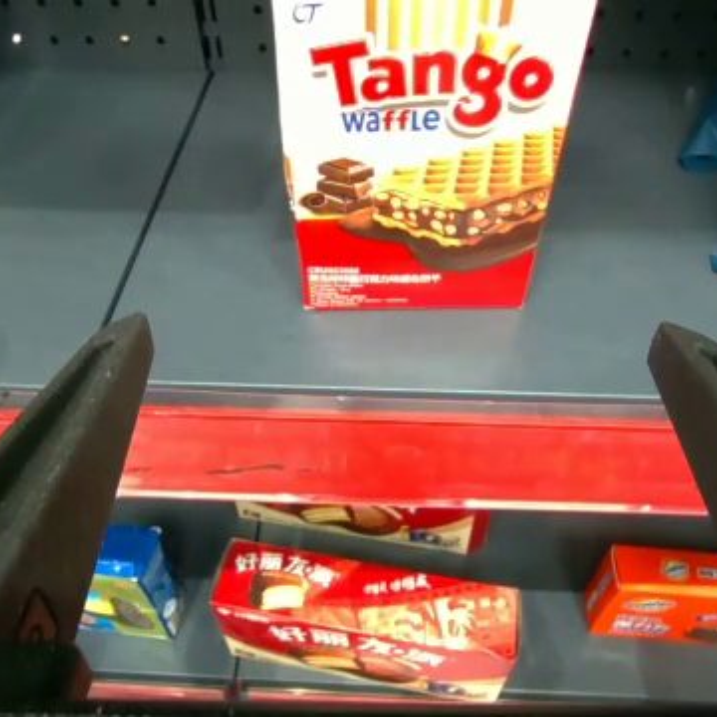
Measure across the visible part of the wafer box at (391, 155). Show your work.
Real size ≈ 9.8 cm
Endpoints: (283, 155), (560, 155)
Size in pixels = 560 - 283 = 277 px
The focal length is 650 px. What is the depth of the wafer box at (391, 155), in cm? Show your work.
Depth = focal length × real size / size in pixels = 650 × 9.8 / 277 = 23.0 cm
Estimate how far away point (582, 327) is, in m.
0.28
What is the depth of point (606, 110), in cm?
40.2
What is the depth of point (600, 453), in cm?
24.6
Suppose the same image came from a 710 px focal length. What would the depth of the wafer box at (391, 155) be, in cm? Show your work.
Depth = focal length × real size / size in pixels = 710 × 9.8 / 277 = 25.1 cm
